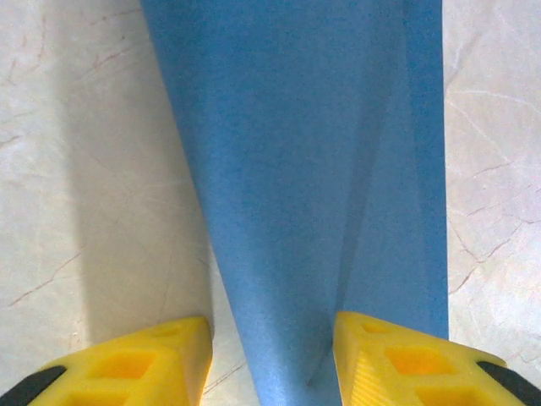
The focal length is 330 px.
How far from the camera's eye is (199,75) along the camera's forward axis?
7.4 centimetres

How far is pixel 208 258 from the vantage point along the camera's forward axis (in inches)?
3.45

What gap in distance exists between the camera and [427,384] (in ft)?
0.191

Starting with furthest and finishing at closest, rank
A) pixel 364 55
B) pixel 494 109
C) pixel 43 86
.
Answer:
pixel 494 109
pixel 364 55
pixel 43 86

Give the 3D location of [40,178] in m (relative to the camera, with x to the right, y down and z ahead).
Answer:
(-0.045, -0.005, 0.066)

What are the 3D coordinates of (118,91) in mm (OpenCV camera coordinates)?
(-31, -24, 69)

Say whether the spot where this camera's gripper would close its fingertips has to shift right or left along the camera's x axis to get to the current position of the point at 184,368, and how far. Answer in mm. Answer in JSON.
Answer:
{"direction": "left", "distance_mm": 19}

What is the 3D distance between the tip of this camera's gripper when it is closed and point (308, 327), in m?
0.015

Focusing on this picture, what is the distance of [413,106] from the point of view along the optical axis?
0.349ft

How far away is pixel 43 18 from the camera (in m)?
0.061

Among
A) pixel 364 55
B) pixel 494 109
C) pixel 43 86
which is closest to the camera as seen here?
pixel 43 86

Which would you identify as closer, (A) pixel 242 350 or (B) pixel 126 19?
(B) pixel 126 19

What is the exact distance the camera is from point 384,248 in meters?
0.113

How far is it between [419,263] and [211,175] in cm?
8.8

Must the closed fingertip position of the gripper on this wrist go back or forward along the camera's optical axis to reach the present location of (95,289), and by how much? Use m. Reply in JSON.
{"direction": "back", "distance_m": 0.017}

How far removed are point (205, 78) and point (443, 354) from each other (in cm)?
7.7

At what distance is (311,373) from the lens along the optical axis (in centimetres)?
10.6

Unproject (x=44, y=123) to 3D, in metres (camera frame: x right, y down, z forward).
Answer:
(-0.044, -0.016, 0.065)

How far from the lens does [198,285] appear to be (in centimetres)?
8.8

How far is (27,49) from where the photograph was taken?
61mm

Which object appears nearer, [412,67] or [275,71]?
[275,71]

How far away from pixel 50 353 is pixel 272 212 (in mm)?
62

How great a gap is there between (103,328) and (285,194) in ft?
0.183

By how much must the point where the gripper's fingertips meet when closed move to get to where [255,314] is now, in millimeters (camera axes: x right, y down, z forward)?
(-4, -4, 2)

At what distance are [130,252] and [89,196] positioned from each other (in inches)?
0.63

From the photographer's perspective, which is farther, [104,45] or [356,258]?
[356,258]
